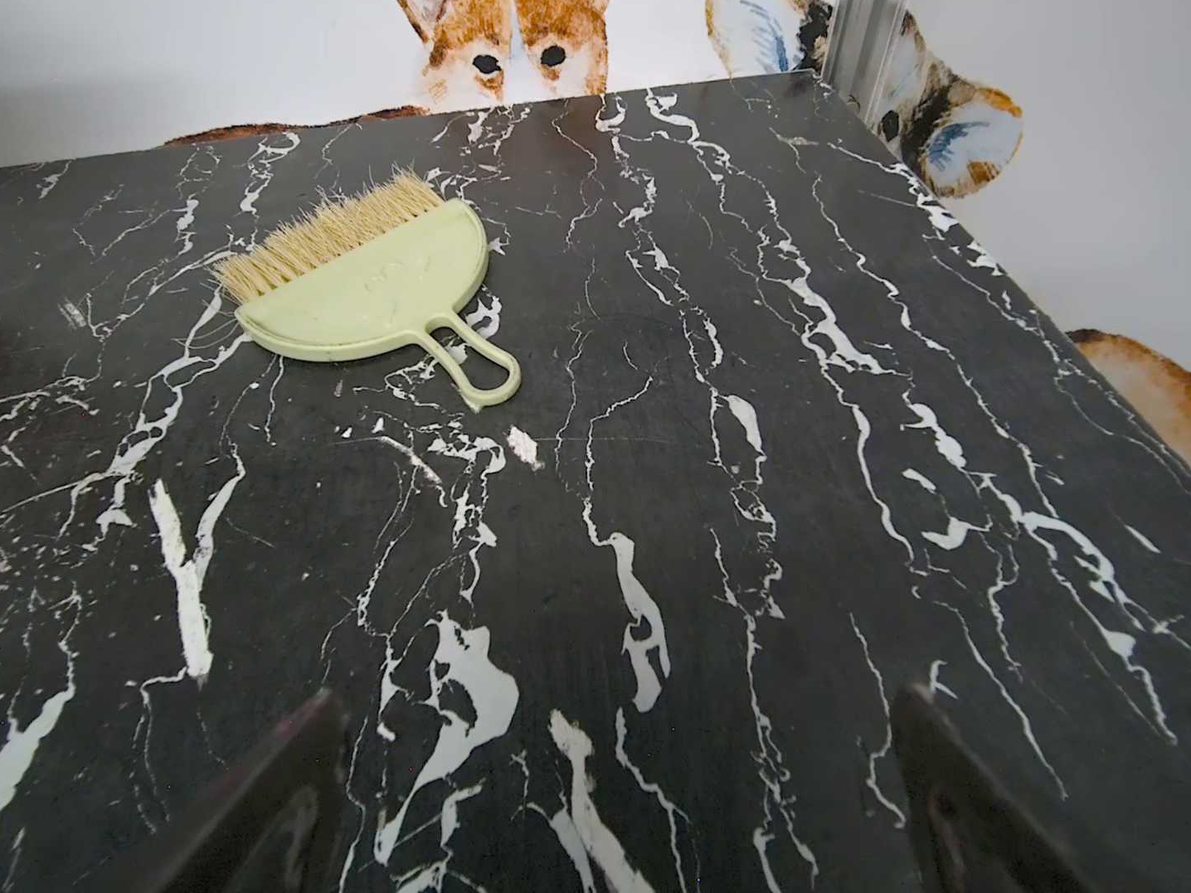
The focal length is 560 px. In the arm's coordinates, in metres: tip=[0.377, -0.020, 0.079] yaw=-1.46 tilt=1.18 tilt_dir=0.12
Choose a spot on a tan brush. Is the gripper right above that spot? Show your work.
Tan brush: at (368, 286)
Where the gripper would land: (635, 792)
Gap right in the picture ≈ -0.123 m
Gap up in the picture ≈ 0.183 m
Picture right, in the arm's axes = (cos(yaw), sin(yaw)) = (cos(-1.46), sin(-1.46)) = (0.111, -0.994)
Picture up, in the arm's axes = (-sin(yaw), cos(yaw)) = (0.994, 0.111)
Move = gap right * picture right + gap up * picture up = -0.123 * (0.111, -0.994) + 0.183 * (0.994, 0.111) = (0.168, 0.143) m
Target = tip + move = (0.377, -0.020) + (0.168, 0.143) = (0.545, 0.123) m
Distance to move = sqrt(0.168^2 + 0.143^2) = 0.221 m
Lined up (within 0.02 m)? 0.221 >= 0.02, so no
